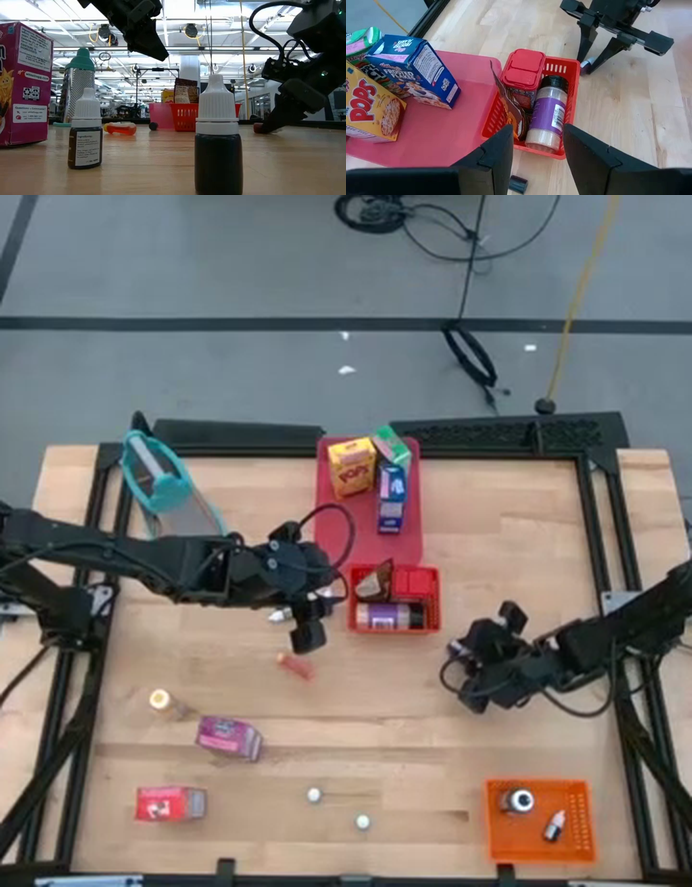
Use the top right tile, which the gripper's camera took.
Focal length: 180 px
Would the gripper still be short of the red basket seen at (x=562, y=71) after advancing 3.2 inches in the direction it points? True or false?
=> True
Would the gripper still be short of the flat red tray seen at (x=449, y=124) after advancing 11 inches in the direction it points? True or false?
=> False
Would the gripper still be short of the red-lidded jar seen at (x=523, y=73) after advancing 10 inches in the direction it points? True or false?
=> False
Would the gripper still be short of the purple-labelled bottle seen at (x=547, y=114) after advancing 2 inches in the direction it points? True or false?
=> True
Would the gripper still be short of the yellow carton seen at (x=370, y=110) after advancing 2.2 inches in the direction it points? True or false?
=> True
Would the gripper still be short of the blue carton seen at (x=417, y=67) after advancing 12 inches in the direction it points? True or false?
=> False
